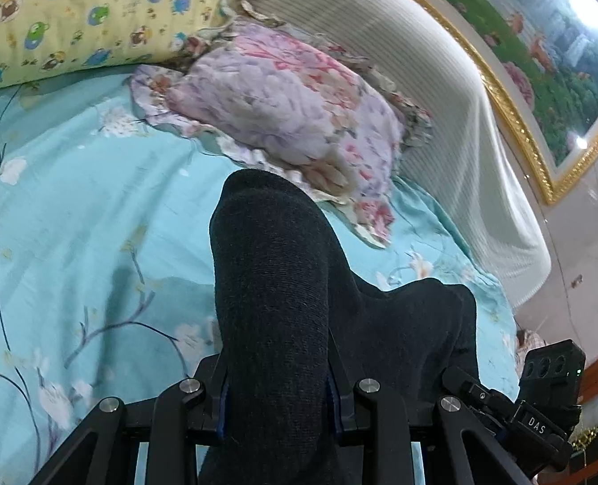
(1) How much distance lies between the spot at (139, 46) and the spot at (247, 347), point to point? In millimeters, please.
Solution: Estimated: 368 mm.
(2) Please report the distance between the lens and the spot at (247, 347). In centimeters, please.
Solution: Looks like 8.6 cm.
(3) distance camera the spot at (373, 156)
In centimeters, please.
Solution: 43.1 cm from the camera.
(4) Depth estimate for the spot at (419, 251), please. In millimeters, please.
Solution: 559 mm from the camera.
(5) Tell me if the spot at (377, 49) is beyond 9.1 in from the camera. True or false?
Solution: true
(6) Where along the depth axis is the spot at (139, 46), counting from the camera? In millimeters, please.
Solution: The depth is 235 mm.
